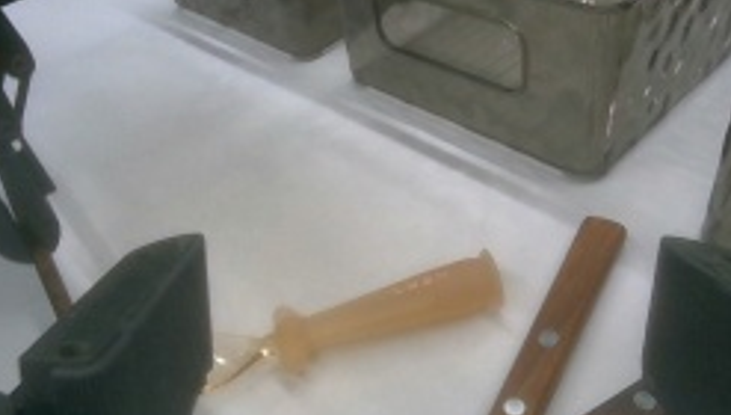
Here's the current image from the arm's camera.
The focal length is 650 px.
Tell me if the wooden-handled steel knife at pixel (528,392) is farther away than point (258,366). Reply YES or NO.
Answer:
NO
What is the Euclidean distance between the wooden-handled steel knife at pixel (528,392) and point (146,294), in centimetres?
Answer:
14.0cm
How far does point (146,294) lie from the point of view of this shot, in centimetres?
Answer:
7.7cm
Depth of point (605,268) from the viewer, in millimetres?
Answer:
220mm
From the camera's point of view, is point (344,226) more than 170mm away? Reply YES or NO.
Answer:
YES
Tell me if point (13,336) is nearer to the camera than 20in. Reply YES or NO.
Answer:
YES
